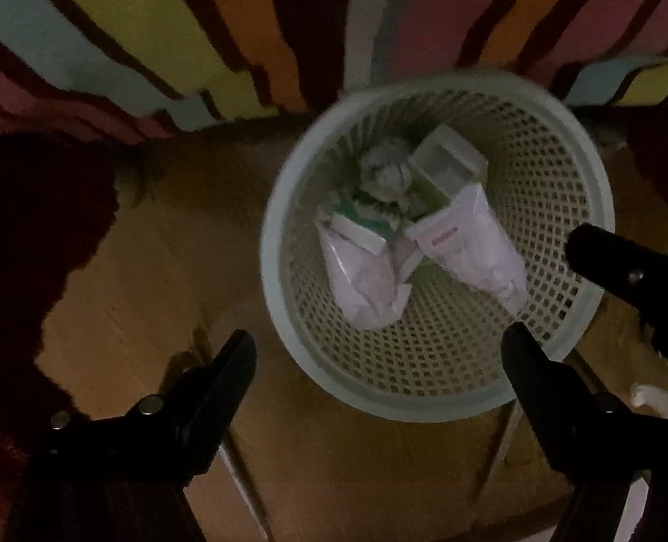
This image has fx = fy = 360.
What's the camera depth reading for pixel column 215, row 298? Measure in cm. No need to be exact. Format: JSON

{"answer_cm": 45}

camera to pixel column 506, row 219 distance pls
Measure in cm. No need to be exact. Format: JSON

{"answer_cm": 33}

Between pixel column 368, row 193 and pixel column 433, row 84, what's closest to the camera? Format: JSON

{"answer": "pixel column 433, row 84"}

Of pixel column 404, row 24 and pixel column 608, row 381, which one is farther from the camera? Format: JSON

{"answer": "pixel column 608, row 381"}

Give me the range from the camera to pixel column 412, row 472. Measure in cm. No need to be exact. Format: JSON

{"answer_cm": 57}

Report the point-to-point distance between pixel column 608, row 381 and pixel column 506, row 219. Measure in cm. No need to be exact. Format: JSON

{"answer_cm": 50}

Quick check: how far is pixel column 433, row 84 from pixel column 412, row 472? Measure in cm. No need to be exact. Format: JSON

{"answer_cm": 63}

